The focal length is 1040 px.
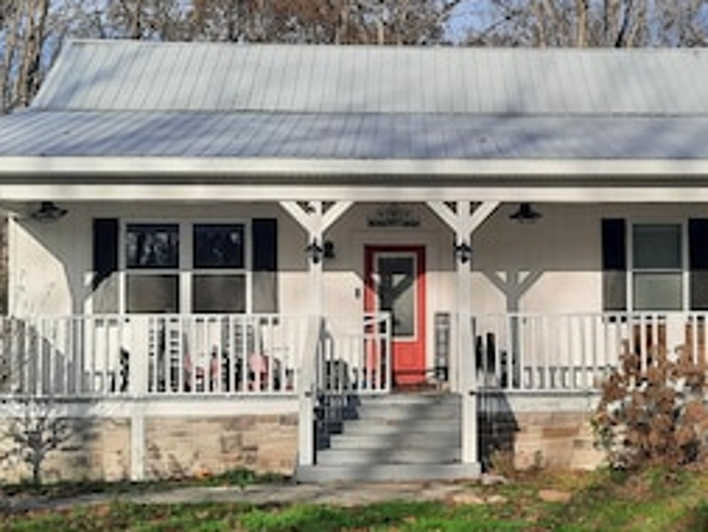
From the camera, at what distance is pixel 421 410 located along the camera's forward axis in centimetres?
1101

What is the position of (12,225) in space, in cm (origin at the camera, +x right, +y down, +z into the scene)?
(-402, -48, 1318)

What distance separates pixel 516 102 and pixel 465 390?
17.5 feet

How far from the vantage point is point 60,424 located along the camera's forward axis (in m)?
11.1

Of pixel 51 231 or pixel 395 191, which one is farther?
pixel 51 231

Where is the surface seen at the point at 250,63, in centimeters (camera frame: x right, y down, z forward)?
(-142, -286, 1513)

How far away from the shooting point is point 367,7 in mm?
26932

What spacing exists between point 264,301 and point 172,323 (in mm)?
1685

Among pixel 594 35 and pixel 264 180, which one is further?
pixel 594 35

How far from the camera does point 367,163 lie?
10.7 m

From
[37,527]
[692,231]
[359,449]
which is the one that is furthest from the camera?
[692,231]

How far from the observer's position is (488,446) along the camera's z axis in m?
10.7

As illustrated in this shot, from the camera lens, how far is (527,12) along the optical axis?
87.9 feet

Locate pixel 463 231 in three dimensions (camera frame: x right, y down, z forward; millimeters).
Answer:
(1131, -360, 10685)

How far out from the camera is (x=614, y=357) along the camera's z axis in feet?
36.9

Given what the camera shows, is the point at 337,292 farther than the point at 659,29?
No

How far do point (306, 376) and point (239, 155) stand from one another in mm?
2380

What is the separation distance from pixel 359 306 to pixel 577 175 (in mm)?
3526

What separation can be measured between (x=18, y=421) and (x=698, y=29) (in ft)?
71.5

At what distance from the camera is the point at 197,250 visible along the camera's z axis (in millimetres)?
12943

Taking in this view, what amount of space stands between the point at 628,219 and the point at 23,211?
7.16m

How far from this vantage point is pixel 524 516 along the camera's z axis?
26.2ft

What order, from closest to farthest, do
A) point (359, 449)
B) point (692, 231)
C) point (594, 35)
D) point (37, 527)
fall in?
point (37, 527) → point (359, 449) → point (692, 231) → point (594, 35)
